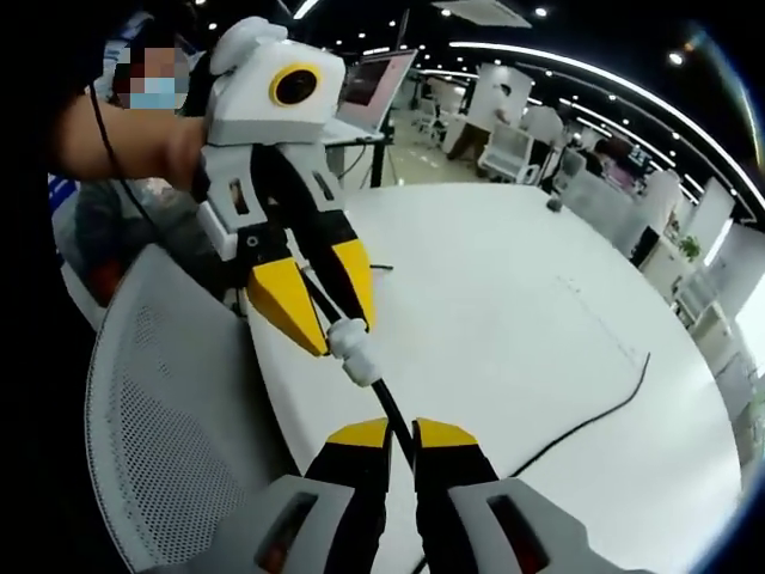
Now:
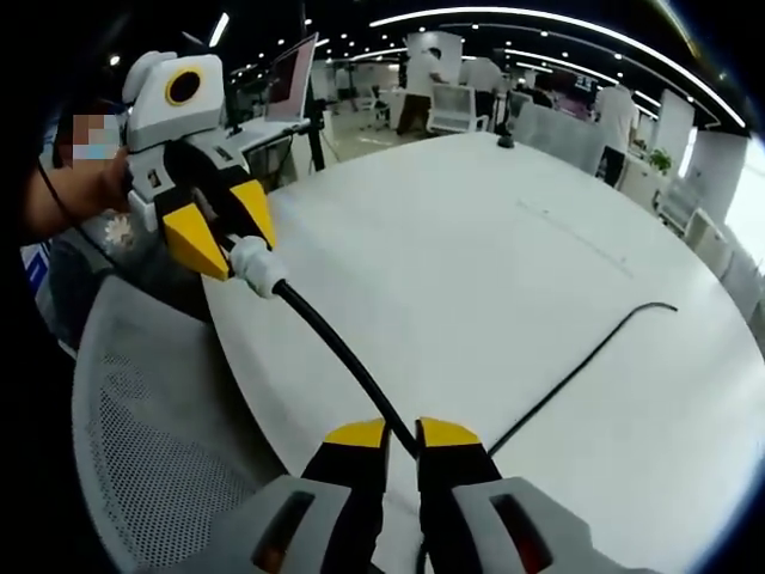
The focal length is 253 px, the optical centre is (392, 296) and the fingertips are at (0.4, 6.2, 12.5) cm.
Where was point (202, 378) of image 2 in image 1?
[228, 370]
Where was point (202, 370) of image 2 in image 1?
[230, 361]
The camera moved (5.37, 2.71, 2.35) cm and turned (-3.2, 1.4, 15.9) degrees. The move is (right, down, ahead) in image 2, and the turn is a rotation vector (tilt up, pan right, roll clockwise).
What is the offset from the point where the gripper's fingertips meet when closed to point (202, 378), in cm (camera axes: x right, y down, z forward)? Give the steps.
Same point in image 1: (228, 370)
Lens distortion: too large to triangulate
Depth ≈ 22.0 cm
Right of the camera ≈ -21.9 cm
Down from the camera ≈ 9.4 cm
From the fingertips = (right, down, depth) - fingertips = (-21.9, 9.4, 22.0) - (0.4, 6.2, 12.5) = (-22.3, 3.2, 9.5) cm
Between the fingers? no
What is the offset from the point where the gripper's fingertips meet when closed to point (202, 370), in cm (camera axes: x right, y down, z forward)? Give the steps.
Same point in image 1: (230, 361)
Lens distortion: too large to triangulate
Depth ≈ 22.9 cm
Right of the camera ≈ -22.6 cm
Down from the camera ≈ 8.7 cm
From the fingertips = (right, down, depth) - fingertips = (-22.6, 8.7, 22.9) - (0.4, 6.2, 12.5) = (-23.0, 2.5, 10.4) cm
Between the fingers? no
